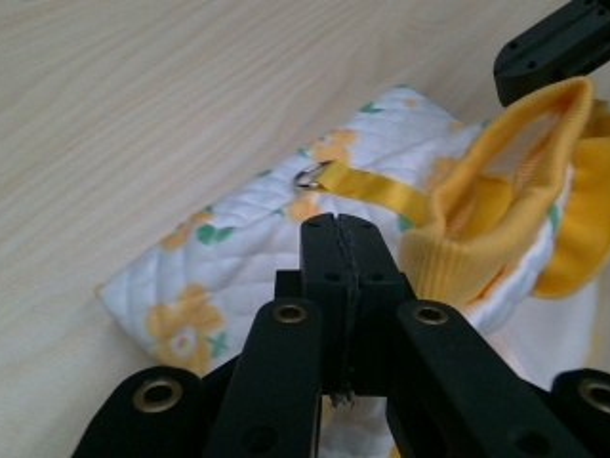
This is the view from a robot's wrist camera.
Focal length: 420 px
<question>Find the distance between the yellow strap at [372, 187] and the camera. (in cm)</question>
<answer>17.5</answer>
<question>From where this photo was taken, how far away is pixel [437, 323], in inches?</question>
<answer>2.7</answer>
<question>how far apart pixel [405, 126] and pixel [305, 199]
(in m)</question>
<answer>0.077</answer>
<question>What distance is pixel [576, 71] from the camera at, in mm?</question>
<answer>157</answer>
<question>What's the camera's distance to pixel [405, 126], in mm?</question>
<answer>213</answer>
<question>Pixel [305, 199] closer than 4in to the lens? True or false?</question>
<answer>false</answer>
